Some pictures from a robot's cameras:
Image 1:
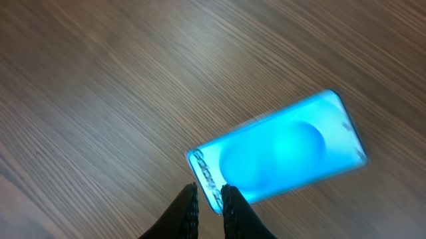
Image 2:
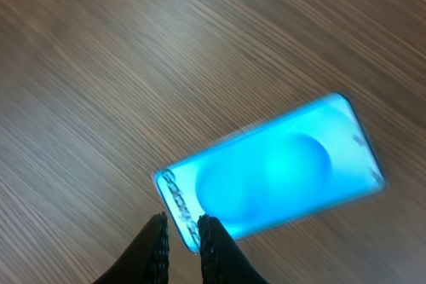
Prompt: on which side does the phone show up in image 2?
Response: Right.

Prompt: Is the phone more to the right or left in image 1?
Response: Right.

